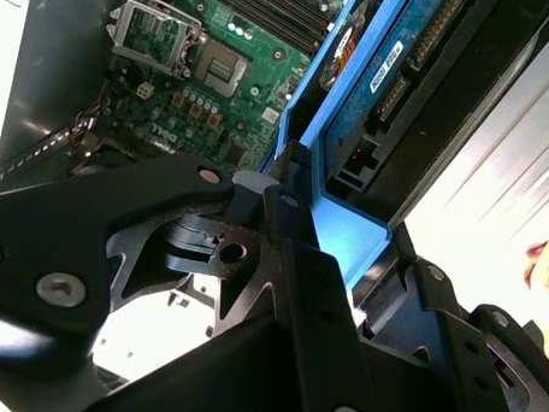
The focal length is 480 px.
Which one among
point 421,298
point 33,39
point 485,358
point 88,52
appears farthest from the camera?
point 88,52

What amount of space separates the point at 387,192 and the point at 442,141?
0.022 meters

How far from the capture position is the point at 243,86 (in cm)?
43.6

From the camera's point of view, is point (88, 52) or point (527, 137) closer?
point (88, 52)

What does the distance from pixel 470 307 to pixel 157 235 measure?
50.3 centimetres

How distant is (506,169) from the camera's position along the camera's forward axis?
0.447 m

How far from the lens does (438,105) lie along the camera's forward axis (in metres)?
0.130

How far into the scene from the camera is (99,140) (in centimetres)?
45.8

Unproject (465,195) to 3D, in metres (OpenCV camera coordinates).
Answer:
(0.191, -0.010, 0.466)

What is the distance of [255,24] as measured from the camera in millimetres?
410

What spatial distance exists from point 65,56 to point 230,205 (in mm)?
315

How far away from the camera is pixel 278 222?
10.7cm

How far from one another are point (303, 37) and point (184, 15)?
0.101 m

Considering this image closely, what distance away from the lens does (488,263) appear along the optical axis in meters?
0.497

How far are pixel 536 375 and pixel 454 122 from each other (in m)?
0.068

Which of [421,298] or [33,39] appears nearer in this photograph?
[421,298]

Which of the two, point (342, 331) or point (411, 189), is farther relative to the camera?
point (411, 189)

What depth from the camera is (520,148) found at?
1.427 feet

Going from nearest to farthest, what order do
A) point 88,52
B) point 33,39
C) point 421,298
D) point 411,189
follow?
point 421,298
point 411,189
point 33,39
point 88,52

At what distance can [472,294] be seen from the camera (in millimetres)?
519

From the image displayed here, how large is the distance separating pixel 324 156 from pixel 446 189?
0.349 meters

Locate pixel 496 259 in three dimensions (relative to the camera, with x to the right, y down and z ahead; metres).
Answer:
(0.239, 0.058, 0.494)

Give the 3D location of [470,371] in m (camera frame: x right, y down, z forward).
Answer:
(0.036, 0.031, 0.085)
